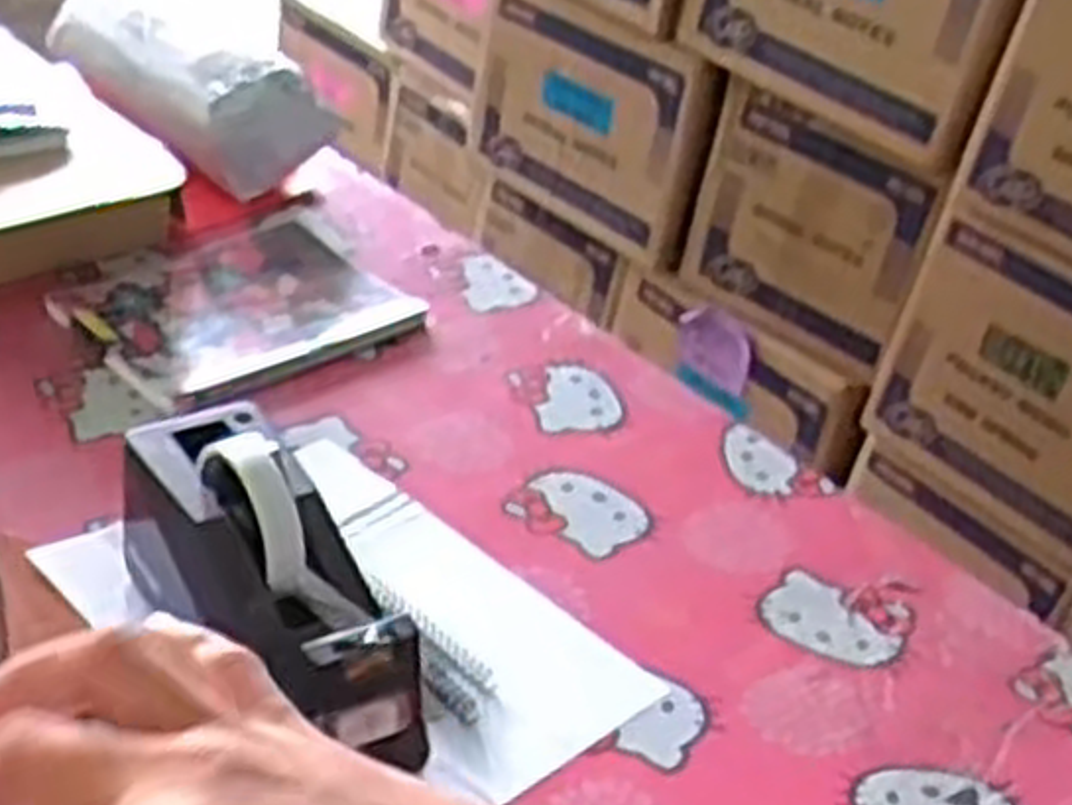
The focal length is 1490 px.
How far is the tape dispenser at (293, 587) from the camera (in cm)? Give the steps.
Endpoints: (161, 420), (412, 773)
Physical size ≈ 21.3 cm
Size in the image = √((412 - 161)² + (773 - 420)²) = 433 px
Depth = focal length · physical size / size in the image = 1490 · 21.3 / 433 = 73.3 cm
